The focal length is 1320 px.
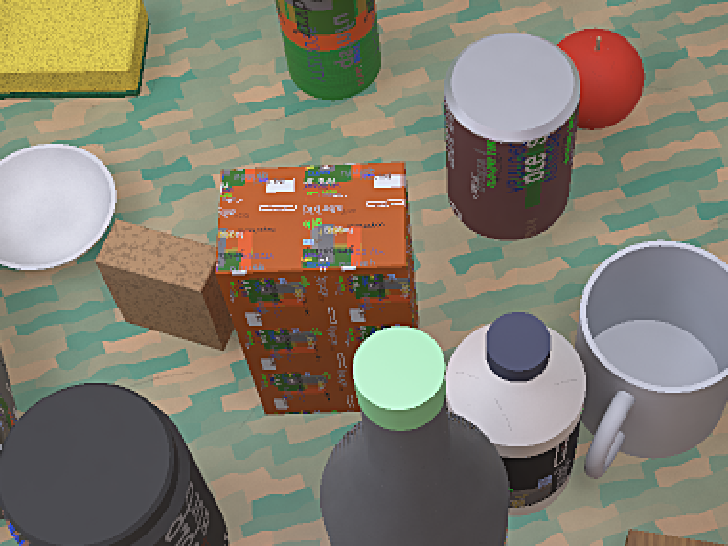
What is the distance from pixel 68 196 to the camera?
83.0 cm

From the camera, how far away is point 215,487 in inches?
28.71

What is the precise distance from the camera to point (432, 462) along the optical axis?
0.462 m

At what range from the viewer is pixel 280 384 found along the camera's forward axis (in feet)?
2.337

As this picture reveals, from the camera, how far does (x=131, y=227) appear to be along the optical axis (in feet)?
2.401

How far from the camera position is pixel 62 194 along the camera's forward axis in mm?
831
